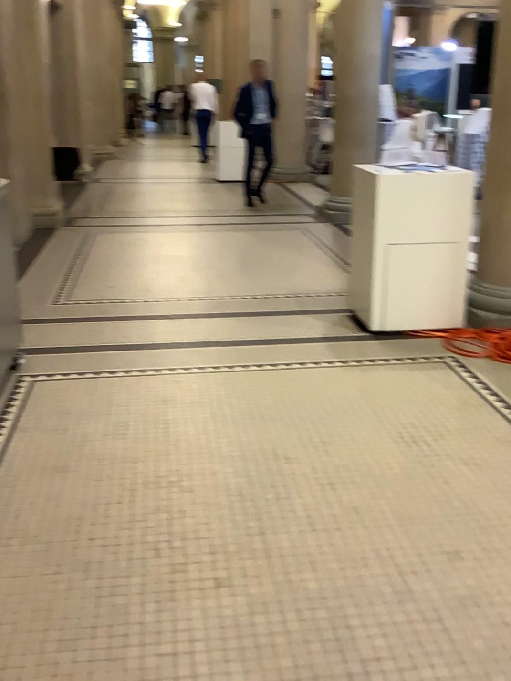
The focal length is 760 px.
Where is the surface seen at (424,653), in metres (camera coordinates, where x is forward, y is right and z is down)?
(2.09, 0.45, 0.84)

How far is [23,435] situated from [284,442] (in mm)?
1128

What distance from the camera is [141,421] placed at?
348 centimetres

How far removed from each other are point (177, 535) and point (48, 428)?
1.06 m

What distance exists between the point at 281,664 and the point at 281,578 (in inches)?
14.3

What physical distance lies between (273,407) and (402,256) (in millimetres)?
1483

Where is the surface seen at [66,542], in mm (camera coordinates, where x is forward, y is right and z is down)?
(2564, -624, 666)

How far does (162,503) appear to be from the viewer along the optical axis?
9.20ft

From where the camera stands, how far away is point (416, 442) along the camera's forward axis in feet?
10.8

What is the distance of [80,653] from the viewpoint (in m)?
2.08

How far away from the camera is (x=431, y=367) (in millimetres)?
4148

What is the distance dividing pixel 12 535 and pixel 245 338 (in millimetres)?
2236

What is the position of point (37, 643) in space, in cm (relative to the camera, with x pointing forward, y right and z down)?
(212, -59, 82)

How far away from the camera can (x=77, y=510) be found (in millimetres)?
2753

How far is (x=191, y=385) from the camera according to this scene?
12.8 feet

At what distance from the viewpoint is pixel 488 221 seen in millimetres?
4691

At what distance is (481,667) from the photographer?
2041 millimetres

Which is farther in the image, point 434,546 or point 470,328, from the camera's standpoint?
point 470,328

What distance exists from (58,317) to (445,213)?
98.2 inches

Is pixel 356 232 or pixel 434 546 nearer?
pixel 434 546
